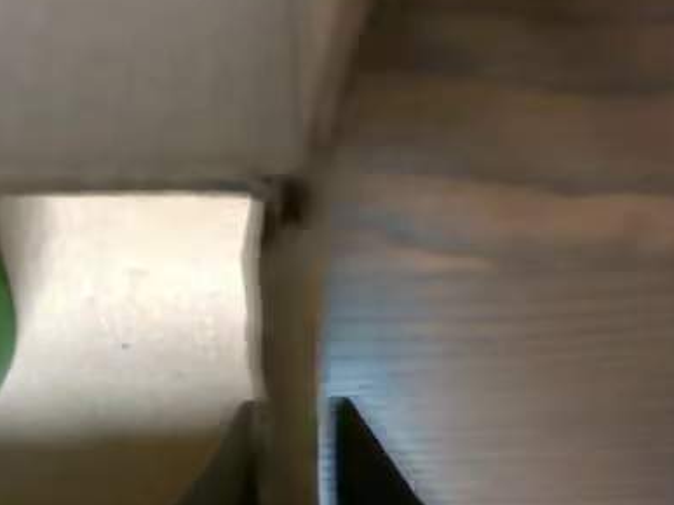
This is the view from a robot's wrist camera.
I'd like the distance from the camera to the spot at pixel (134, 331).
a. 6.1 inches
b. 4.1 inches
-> a. 6.1 inches
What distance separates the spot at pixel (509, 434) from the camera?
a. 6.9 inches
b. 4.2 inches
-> a. 6.9 inches
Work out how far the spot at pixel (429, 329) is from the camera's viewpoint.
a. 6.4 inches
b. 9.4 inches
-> a. 6.4 inches
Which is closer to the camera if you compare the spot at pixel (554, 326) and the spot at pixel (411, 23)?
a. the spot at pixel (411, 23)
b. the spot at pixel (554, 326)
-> a. the spot at pixel (411, 23)
